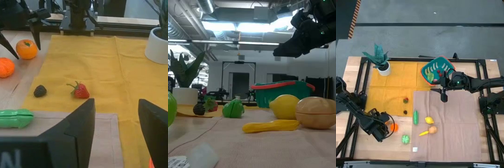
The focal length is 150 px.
Relative to the camera, the green pod at pixel 2,117 sits at a depth of 27 cm.
Judging by eye, the strawberry at pixel 79,90 is 32 cm from the camera.
The dark berry at pixel 40,90 sits 33 cm from the camera.
